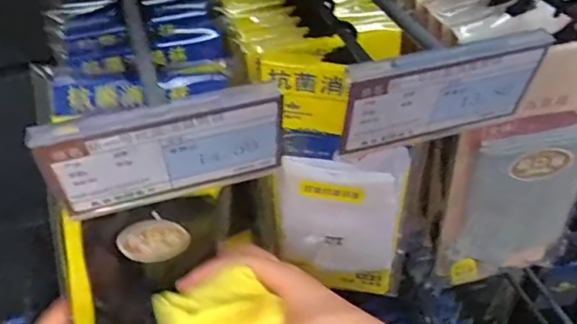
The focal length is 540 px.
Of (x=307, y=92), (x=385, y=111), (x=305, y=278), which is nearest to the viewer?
(x=385, y=111)

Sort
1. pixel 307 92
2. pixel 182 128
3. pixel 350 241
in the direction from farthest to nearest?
pixel 350 241
pixel 307 92
pixel 182 128

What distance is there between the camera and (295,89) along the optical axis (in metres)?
0.322

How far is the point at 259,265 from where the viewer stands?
36.3cm

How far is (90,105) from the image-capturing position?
0.288 metres

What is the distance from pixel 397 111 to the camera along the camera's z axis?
200mm

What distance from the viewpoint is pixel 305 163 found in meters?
0.370

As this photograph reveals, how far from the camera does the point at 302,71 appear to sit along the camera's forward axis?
312 millimetres

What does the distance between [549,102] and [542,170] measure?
2.02 inches

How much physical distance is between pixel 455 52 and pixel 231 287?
0.716ft

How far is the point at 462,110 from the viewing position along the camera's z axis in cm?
21.2

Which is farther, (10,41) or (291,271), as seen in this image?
(10,41)

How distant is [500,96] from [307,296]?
0.639ft

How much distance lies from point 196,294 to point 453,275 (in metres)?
0.202

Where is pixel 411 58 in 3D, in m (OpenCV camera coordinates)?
(0.043, -0.036, 0.188)

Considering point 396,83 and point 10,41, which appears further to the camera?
point 10,41

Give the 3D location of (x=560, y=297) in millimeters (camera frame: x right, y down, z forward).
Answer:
(319, 159, 631)

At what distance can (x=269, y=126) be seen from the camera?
18.7 centimetres

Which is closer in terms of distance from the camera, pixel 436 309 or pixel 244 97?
pixel 244 97

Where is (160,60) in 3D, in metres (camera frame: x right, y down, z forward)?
(-0.081, -0.064, 0.338)

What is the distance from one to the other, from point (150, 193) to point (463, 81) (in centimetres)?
12.2

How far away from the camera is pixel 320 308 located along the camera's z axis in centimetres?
34.7

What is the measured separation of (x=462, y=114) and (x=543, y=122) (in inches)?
6.05
